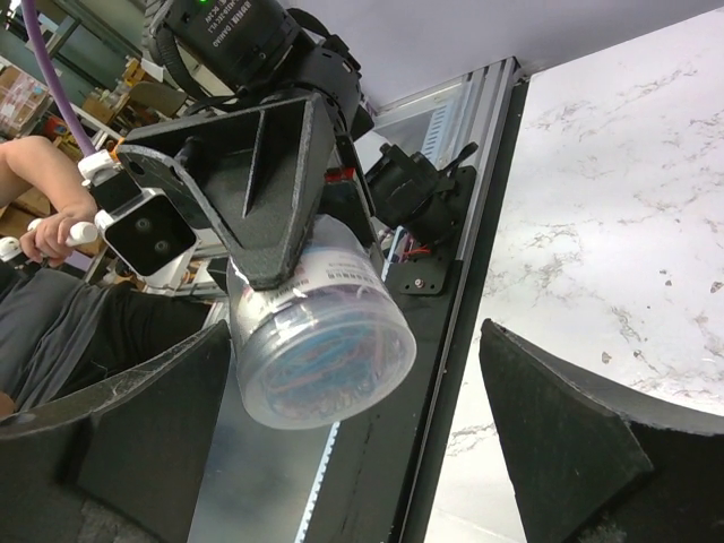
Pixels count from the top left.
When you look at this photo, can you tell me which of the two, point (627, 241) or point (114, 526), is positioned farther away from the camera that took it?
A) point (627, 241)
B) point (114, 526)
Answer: A
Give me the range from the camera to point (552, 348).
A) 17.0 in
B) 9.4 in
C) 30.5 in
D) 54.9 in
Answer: A
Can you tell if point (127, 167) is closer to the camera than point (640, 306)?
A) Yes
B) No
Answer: A
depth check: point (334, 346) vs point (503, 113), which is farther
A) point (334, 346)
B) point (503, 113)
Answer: B
